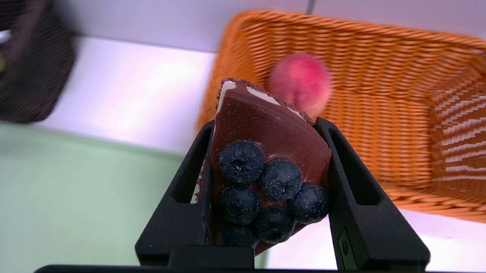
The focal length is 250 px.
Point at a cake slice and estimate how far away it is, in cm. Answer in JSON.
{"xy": [270, 152], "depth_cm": 8.2}
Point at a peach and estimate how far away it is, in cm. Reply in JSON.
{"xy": [299, 80], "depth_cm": 24.7}
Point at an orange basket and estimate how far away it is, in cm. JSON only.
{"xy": [405, 108], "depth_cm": 31.0}
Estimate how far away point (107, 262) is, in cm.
25.9
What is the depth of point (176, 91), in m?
0.350
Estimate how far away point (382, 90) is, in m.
0.313
